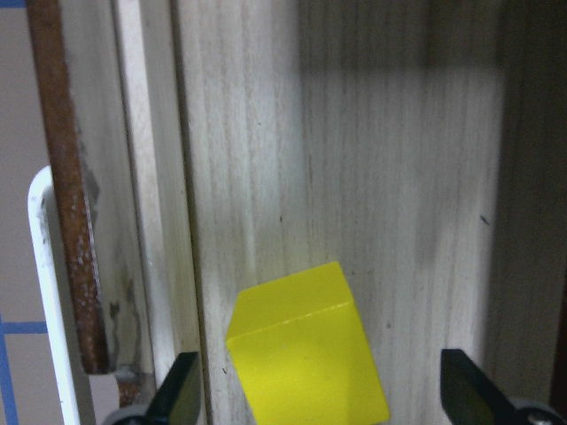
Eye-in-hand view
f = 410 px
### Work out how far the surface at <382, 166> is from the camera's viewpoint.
184 mm from the camera.

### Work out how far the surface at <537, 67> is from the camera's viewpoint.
176 mm from the camera.

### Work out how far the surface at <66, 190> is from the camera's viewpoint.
116 mm from the camera.

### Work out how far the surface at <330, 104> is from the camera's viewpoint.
179 mm from the camera.

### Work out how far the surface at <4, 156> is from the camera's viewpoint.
303 mm from the camera.

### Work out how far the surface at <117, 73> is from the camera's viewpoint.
136 mm from the camera.

